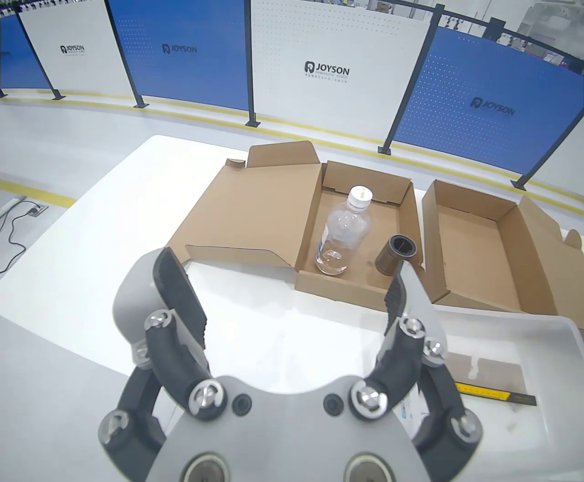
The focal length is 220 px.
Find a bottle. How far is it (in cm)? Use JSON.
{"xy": [347, 225], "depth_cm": 31.6}
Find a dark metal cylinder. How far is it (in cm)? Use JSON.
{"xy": [400, 246], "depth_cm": 40.7}
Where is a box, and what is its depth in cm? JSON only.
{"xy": [264, 211], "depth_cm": 45.2}
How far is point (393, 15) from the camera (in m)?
1.471
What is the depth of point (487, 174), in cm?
207.4
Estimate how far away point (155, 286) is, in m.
0.087
